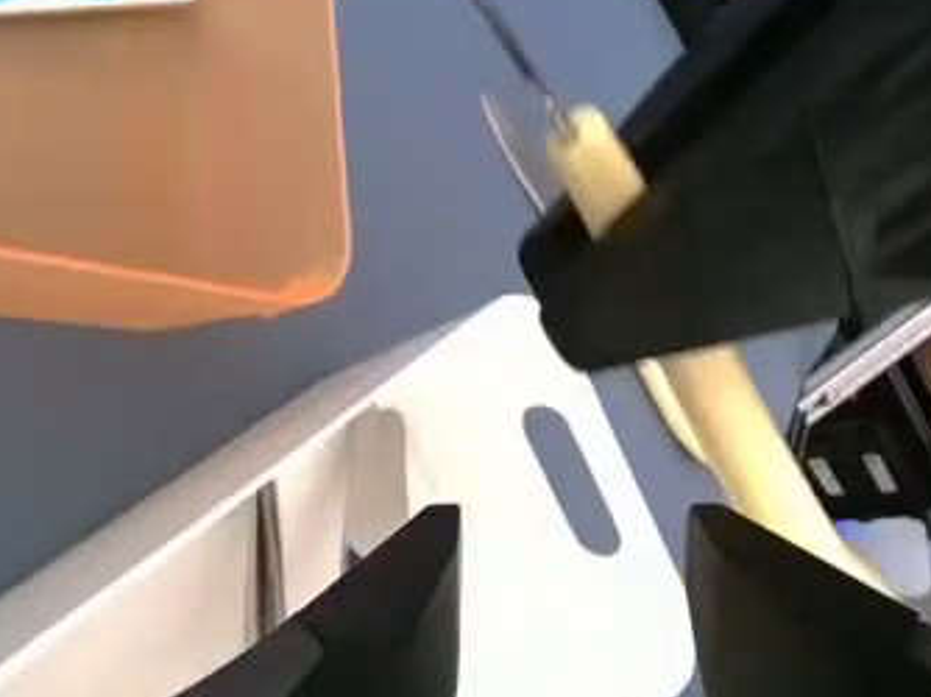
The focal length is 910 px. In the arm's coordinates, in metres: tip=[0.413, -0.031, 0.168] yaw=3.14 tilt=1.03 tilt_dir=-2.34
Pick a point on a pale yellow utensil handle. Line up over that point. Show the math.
Pale yellow utensil handle: pixel (748, 458)
Where the gripper would land: (42, 602)
Error right in the image ≈ 0.032 m
Error up in the image ≈ 0.014 m
Image right, in the arm's axes = (cos(yaw), sin(yaw)) = (cos(3.14), sin(3.14)) = (-1.000, 0.002)
Image up, in the arm's axes = (-sin(yaw), cos(yaw)) = (-0.002, -1.000)
Move = error right * image right + error up * image up = 0.032 * (-1.000, 0.002) + 0.014 * (-0.002, -1.000) = (-0.032, -0.014) m
Goal = tip + move = (0.413, -0.031) + (-0.032, -0.014) = (0.381, -0.045) m
Length of the move = sqrt((-0.032)^2 + (-0.014)^2) = 0.035 m
Lined up before the move (within 0.02 m)? 0.035 >= 0.02, so no
